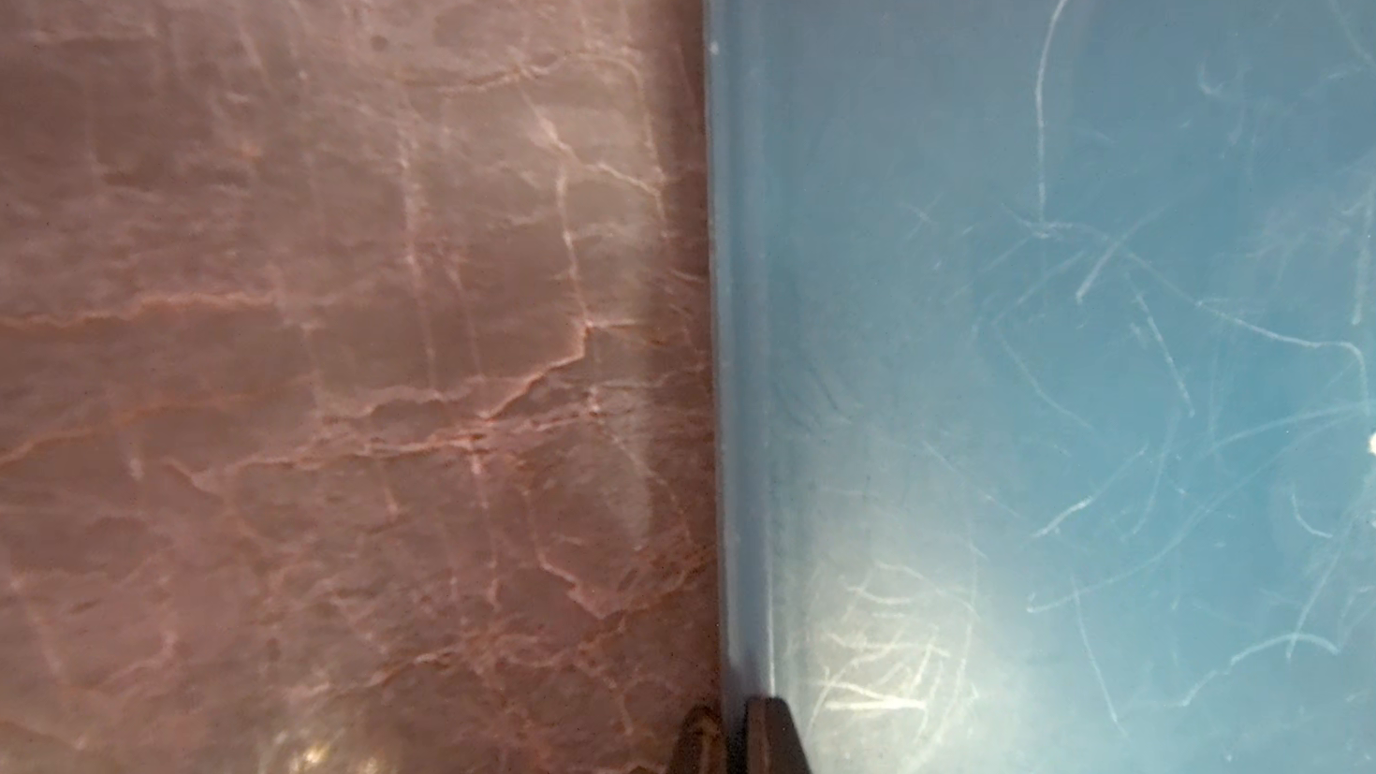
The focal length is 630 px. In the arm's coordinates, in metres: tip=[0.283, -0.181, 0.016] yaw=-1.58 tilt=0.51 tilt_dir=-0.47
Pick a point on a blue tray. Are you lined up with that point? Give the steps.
Blue tray: at (1115, 72)
Where the gripper would land: (732, 718)
Gap right in the picture ~ 0.061 m
Gap up in the picture ~ 0.096 m
Picture right, in the arm's axes = (cos(yaw), sin(yaw)) = (cos(-1.58), sin(-1.58)) = (-0.009, -1.000)
Picture up, in the arm's axes = (-sin(yaw), cos(yaw)) = (1.000, -0.009)
Move = gap right * picture right + gap up * picture up = 0.061 * (-0.009, -1.000) + 0.096 * (1.000, -0.009) = (0.095, -0.062) m
Target = tip + move = (0.283, -0.181) + (0.095, -0.062) = (0.378, -0.243) m
Length of the move = sqrt(0.095**2 + (-0.062)**2) = 0.113 m
Lined up (within 0.02 m)? 0.113 >= 0.02, so no
